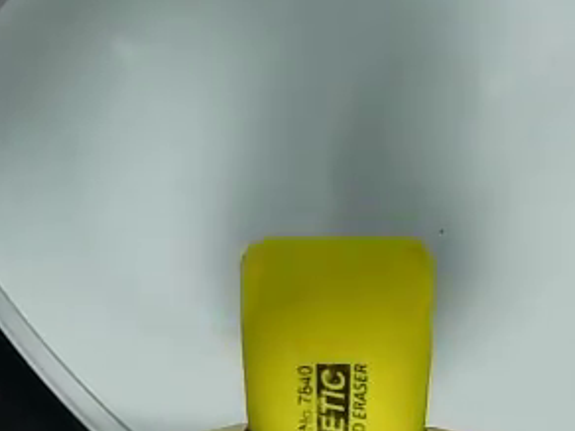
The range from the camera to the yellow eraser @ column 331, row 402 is 8.6cm.
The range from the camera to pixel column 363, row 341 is 8.7cm.
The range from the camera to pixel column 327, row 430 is 8.5cm.
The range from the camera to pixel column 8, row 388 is 17.4cm.
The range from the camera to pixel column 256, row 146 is 17.4cm.
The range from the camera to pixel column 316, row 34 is 17.7cm.
